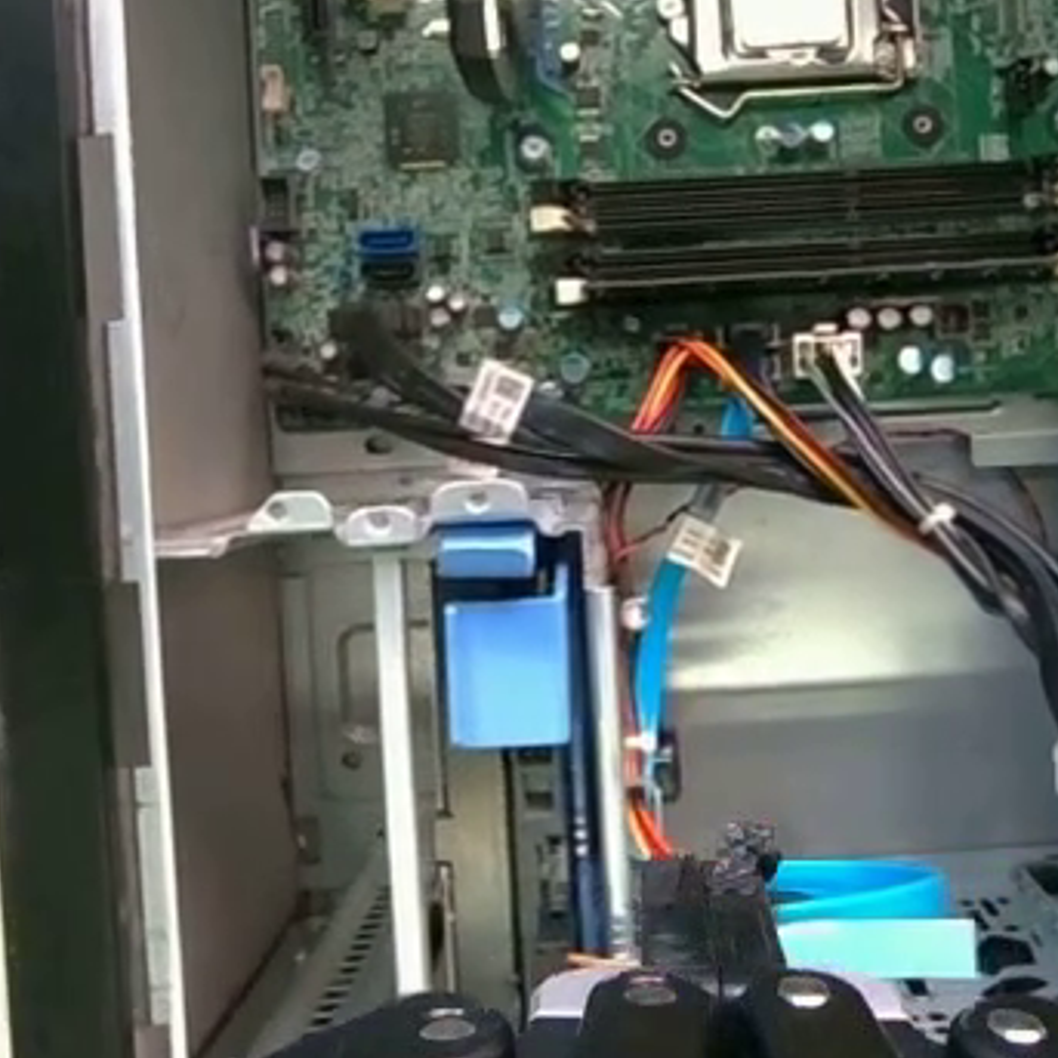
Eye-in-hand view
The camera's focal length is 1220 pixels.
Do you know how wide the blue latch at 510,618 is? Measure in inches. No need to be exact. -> 1 inch
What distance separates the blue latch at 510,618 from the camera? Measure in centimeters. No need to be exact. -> 22 centimeters
